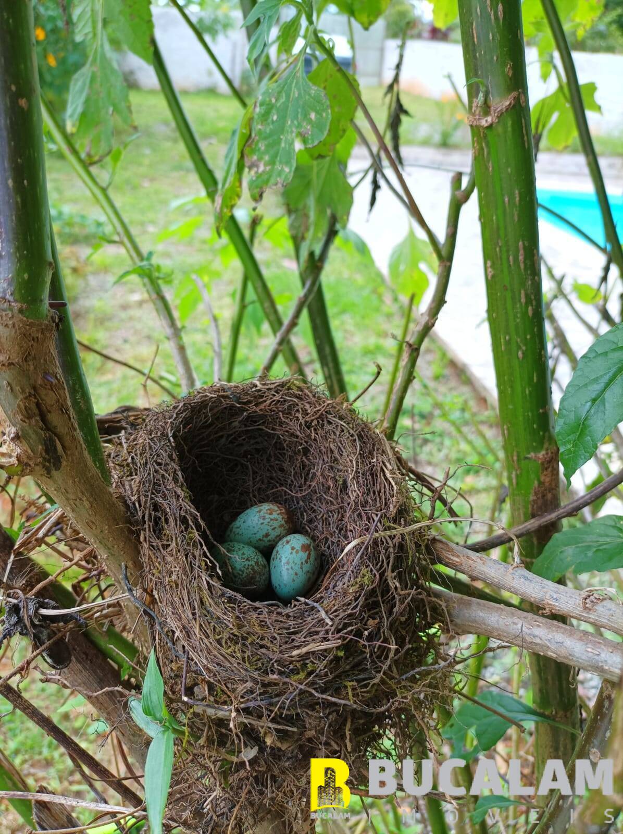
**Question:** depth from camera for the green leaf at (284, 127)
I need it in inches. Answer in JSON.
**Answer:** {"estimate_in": 20.9}

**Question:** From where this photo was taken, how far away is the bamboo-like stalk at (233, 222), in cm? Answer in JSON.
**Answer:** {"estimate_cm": 64.8}

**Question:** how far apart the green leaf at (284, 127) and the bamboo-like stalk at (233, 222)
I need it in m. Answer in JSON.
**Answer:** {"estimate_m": 0.125}

